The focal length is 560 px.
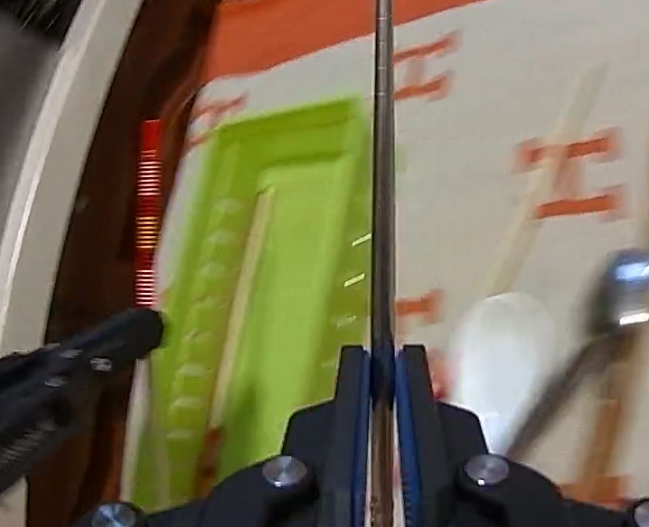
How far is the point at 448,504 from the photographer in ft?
0.247

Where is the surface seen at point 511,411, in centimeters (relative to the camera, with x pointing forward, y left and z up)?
(21.7, -7.7, -6.3)

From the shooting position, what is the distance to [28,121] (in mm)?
454

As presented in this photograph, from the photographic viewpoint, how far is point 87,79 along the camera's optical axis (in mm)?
441

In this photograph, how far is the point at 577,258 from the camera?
21.7 centimetres

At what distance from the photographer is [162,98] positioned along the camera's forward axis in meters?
0.530

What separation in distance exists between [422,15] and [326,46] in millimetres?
76

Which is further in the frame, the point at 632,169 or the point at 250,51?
the point at 250,51

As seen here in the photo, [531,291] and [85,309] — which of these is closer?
[531,291]

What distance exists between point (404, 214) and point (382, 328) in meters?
0.163

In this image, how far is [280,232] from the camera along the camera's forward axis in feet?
1.104

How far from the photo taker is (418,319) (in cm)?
25.9

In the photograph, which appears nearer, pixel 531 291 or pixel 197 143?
pixel 531 291

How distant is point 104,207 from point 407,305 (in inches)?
12.81

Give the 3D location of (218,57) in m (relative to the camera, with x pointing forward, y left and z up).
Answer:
(0.431, 0.091, 0.168)

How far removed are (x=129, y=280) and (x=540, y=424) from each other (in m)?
0.396

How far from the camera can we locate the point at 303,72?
0.368 metres
